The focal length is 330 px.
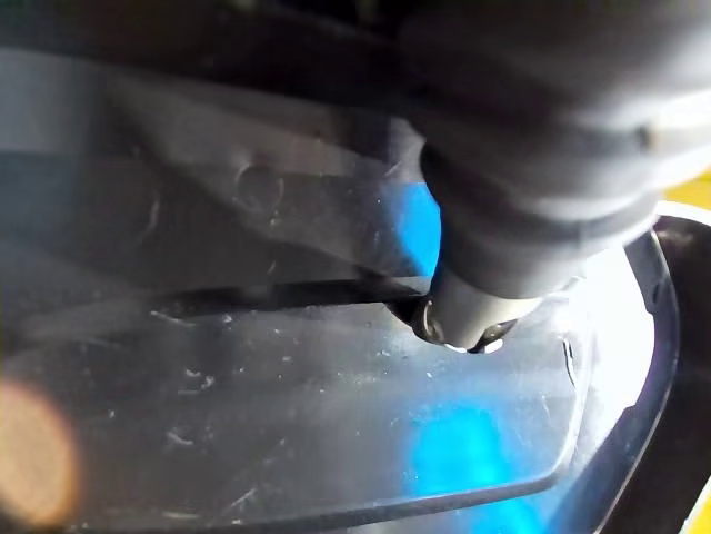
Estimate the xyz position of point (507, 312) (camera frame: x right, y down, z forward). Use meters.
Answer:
(0.034, 0.008, 0.080)

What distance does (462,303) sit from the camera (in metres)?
0.09

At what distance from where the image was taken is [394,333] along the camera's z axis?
0.12 metres

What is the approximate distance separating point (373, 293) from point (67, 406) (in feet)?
0.54

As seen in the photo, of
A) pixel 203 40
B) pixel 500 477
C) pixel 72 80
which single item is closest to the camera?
pixel 203 40

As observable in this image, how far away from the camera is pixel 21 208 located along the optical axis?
82 mm

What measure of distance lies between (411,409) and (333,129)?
4.34 inches

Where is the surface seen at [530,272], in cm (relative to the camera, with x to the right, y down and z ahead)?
(3.6, -0.1, 7.3)

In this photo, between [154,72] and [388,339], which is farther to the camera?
[388,339]

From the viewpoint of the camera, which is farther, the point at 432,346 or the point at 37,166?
the point at 432,346

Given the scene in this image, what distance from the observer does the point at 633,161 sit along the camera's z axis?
2.02 inches

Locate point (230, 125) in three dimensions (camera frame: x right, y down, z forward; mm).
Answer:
(-58, -64, 143)

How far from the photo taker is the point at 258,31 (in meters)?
0.07

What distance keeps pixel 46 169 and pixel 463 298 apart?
11.1 cm

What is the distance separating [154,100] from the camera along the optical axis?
140mm

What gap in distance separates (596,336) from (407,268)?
4.07 inches

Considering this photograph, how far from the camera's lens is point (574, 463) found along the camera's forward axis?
15.3 centimetres

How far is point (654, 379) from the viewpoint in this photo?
0.564 ft

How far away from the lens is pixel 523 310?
8.0 centimetres

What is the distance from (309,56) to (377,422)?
132mm

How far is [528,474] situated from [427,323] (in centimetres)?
9.6

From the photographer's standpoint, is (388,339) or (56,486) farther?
(56,486)

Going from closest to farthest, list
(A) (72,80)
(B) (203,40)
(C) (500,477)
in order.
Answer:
1. (B) (203,40)
2. (A) (72,80)
3. (C) (500,477)
